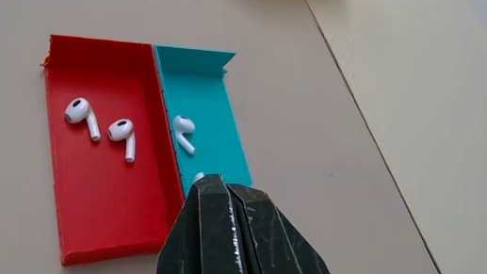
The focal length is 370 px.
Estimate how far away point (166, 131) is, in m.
0.256
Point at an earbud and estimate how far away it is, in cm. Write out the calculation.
Location: (78, 110)
Opposite edges: (69, 104), (97, 126)
Size in the image = sqrt((97 - 69)^2 + (126 - 104)^2) = 36 px
Actual size ≈ 2.3 cm
Distance from the camera = focal length * actual size / size in the image = 370 * 2.3 / 36 = 23.6 cm
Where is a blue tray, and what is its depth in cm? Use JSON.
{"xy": [191, 72], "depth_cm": 31.4}
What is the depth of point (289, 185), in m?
0.306
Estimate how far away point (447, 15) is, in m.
0.558
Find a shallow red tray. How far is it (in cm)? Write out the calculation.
Location: (119, 207)
Opposite edges: (52, 151), (171, 140)
Size in the image = sqrt((171 - 52)^2 + (151 - 140)^2) = 120 px
Actual size ≈ 7.9 cm
Distance from the camera = focal length * actual size / size in the image = 370 * 7.9 / 120 = 24.4 cm
